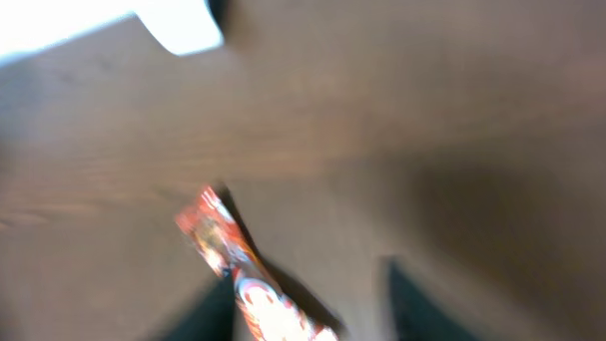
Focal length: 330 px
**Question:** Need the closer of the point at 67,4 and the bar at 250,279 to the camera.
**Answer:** The nearer to the camera, of the point at 67,4 and the bar at 250,279, is the bar at 250,279.

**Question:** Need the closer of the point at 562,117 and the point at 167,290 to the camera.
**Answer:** Depth-wise, of the point at 562,117 and the point at 167,290, the nearer is the point at 562,117.

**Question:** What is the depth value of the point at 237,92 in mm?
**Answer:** The estimated depth of the point at 237,92 from the camera is 360 mm.

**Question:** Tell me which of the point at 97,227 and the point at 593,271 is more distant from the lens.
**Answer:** Between the point at 97,227 and the point at 593,271, the more distant from the lens is the point at 97,227.

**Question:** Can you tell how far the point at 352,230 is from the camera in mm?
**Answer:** Measured from the camera, the point at 352,230 is 262 mm away.

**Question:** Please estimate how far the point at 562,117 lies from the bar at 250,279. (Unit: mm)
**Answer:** Going straight from the point at 562,117 to the bar at 250,279 covers 279 mm.

